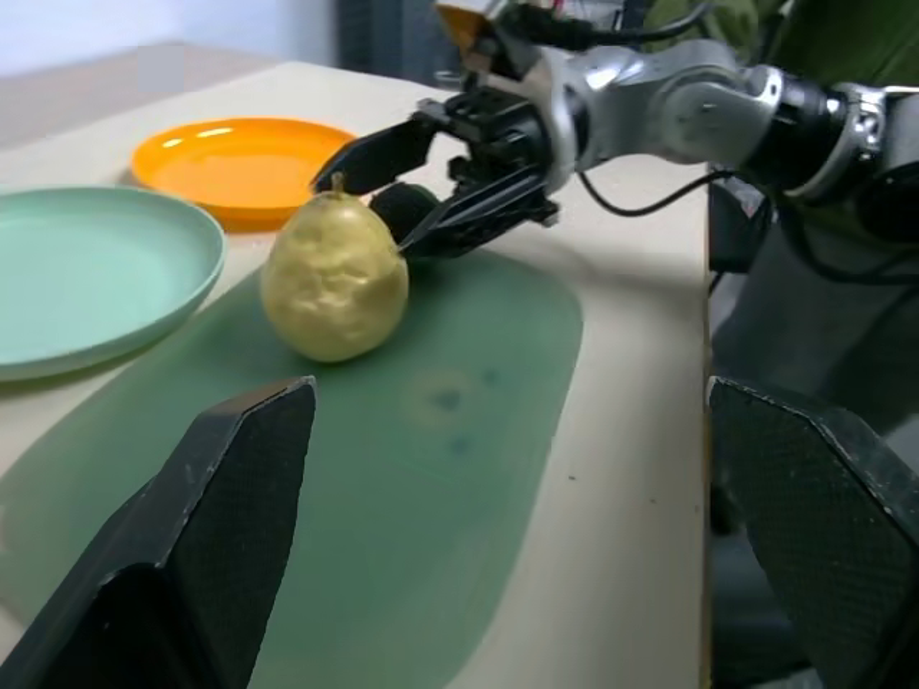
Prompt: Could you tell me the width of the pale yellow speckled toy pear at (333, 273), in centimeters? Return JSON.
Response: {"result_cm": 7.3}

